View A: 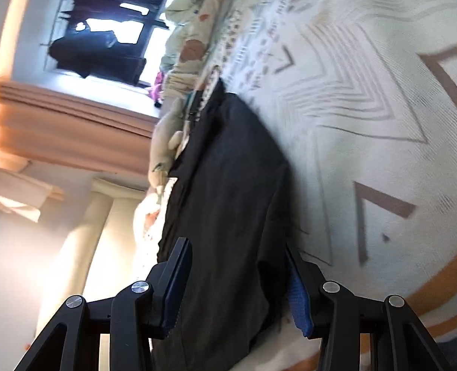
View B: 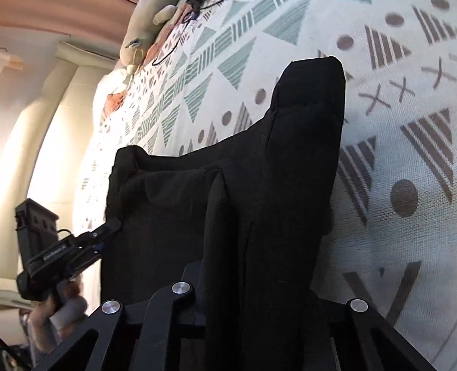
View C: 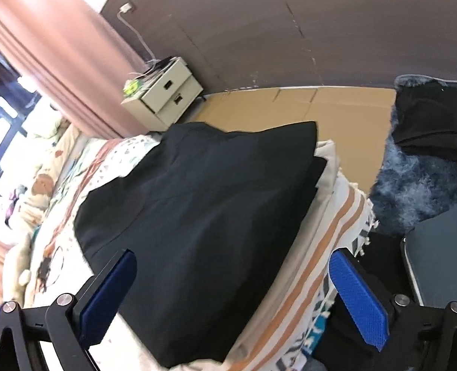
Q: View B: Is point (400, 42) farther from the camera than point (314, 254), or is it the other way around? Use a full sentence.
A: When point (400, 42) and point (314, 254) are compared by camera distance, the farther is point (400, 42).
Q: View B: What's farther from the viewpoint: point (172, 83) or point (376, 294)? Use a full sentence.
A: Between point (172, 83) and point (376, 294), the greater distance from the camera belongs to point (172, 83).
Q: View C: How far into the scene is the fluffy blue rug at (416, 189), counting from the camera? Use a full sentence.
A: The camera depth at the fluffy blue rug at (416, 189) is 21.8 in.
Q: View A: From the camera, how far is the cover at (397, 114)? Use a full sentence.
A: Seen from the camera, the cover at (397, 114) lies at a depth of 3.2 in.
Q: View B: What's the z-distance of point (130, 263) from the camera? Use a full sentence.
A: Along the camera's viewing axis, point (130, 263) is 7.7 in out.
